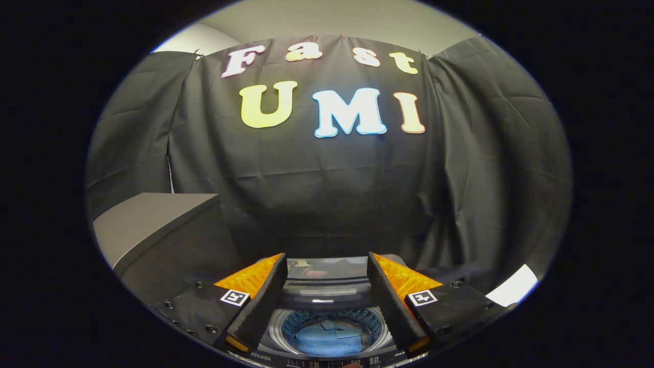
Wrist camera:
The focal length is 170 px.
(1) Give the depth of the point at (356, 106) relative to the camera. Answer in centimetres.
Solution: 73 cm
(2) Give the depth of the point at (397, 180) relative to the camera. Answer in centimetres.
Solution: 82 cm
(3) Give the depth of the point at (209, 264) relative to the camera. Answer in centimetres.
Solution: 21 cm
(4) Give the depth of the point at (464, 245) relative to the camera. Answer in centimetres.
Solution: 60 cm
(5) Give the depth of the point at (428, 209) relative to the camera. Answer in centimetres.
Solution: 88 cm
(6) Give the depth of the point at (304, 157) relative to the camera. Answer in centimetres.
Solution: 78 cm
